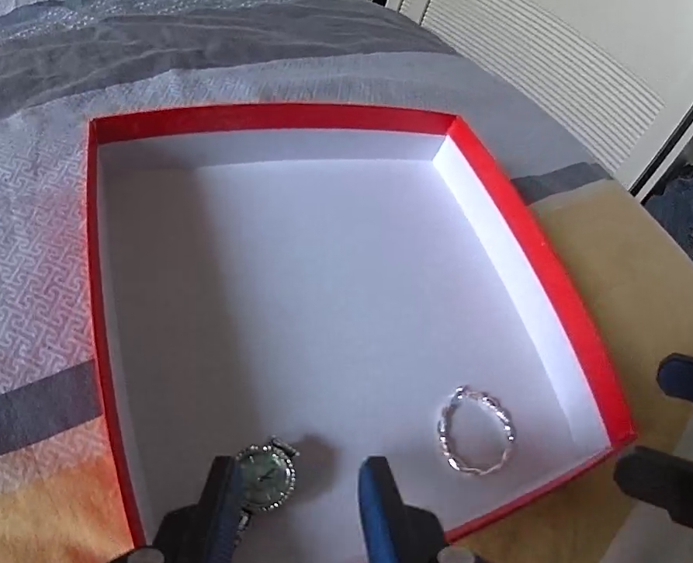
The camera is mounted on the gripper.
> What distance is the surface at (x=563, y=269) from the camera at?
0.220 m.
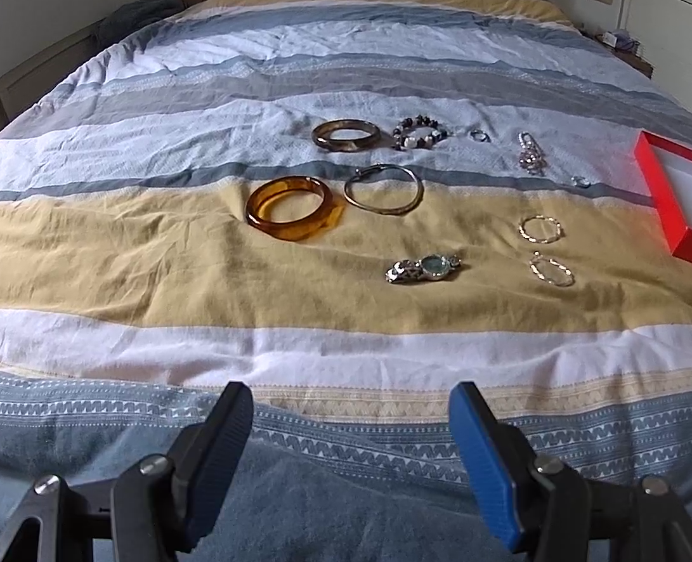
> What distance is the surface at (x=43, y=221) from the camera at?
0.341 m.
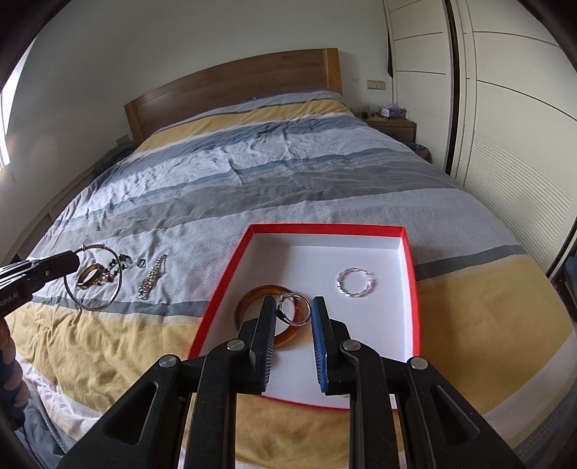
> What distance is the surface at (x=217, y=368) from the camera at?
0.061 m.
